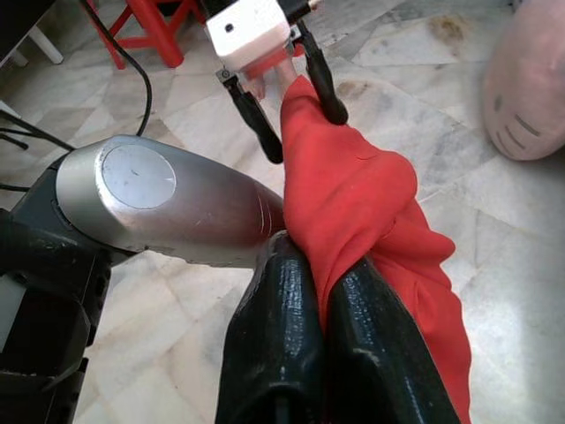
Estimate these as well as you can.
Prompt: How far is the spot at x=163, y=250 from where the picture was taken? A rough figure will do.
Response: 27 cm

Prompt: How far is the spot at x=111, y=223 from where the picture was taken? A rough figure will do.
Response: 22 cm

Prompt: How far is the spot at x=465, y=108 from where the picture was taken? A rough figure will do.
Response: 102 cm

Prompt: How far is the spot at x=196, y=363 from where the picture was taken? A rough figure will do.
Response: 84 cm

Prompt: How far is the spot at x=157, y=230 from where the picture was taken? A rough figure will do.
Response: 24 cm

